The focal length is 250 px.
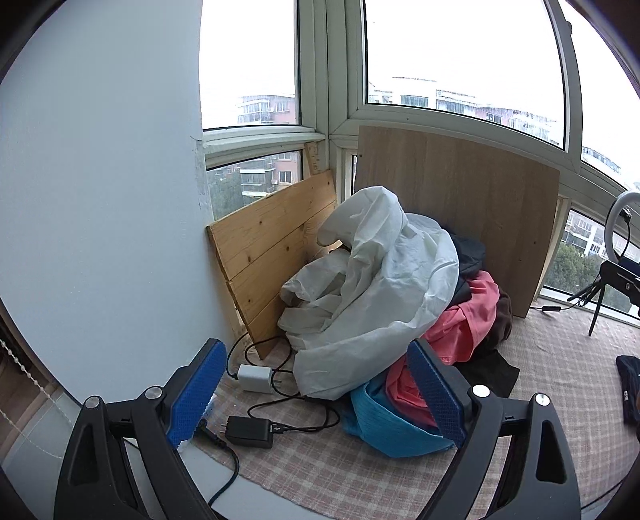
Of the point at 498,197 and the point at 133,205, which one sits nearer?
the point at 133,205

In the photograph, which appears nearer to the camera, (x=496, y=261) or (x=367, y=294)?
(x=367, y=294)

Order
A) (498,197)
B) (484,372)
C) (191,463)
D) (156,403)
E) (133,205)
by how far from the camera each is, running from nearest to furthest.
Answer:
(156,403) < (133,205) < (191,463) < (484,372) < (498,197)

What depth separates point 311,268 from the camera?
0.45 m

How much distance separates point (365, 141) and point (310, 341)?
1.710ft

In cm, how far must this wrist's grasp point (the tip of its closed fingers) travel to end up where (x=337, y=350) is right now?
20.5

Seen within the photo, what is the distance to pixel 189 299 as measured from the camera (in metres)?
0.31

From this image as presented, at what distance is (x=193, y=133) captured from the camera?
0.26 meters

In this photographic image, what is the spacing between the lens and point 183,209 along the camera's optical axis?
27.9 centimetres

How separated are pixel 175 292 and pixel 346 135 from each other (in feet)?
1.98

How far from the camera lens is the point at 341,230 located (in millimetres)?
441

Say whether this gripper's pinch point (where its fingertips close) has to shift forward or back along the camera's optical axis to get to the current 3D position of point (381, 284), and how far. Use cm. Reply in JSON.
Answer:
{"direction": "forward", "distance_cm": 19.0}

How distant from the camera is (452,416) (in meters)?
0.06

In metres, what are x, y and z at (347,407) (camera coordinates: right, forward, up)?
(0.050, 0.343, -0.216)

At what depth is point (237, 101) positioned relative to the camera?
392 millimetres

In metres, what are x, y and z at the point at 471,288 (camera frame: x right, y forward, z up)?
(0.243, 0.329, -0.026)

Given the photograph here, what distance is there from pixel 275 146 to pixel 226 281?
30.5 cm

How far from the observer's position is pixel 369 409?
27.4 centimetres

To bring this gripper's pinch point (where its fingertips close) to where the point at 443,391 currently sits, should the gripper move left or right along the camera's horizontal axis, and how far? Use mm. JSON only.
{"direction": "right", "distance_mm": 46}

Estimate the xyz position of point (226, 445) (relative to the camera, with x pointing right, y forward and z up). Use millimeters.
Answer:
(-138, 287, -268)

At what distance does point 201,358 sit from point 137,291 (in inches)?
8.55

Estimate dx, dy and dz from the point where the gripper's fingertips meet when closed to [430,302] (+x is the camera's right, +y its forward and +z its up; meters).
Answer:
(0.138, 0.141, -0.003)

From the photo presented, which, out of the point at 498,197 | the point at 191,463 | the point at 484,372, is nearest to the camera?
the point at 191,463

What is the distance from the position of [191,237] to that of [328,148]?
1.690 feet

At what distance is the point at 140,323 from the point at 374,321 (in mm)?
305

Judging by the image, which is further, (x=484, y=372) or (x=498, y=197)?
(x=498, y=197)

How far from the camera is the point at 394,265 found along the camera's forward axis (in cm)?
32.9
